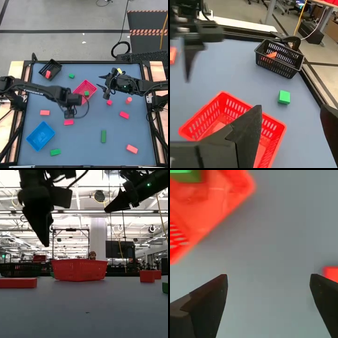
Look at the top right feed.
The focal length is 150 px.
Query: Check whether the width of the green block at (284,97) is under 10 millimeters.
Result: No
Query: Estimate how far from the lens the green block at (284,97) is. (Unit: millimetres) Number only.
Result: 398
